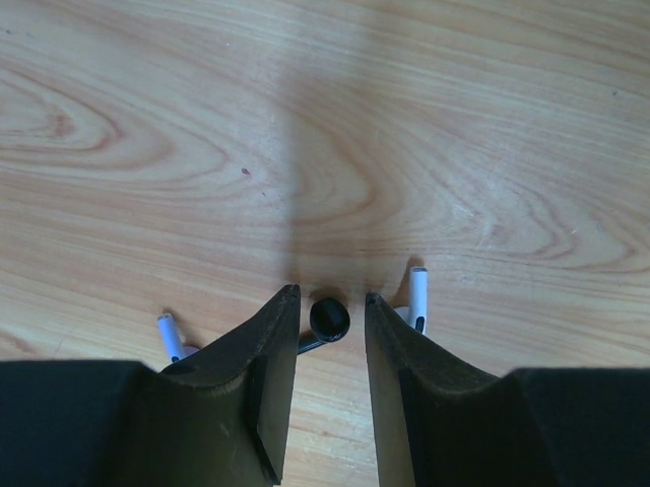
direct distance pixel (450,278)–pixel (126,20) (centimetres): 13.2
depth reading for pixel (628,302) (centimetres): 14.3
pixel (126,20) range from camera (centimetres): 11.3
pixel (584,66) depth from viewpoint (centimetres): 10.8
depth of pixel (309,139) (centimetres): 12.5
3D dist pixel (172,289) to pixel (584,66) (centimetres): 15.9
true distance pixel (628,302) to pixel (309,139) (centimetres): 12.9
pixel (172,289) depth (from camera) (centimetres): 16.0
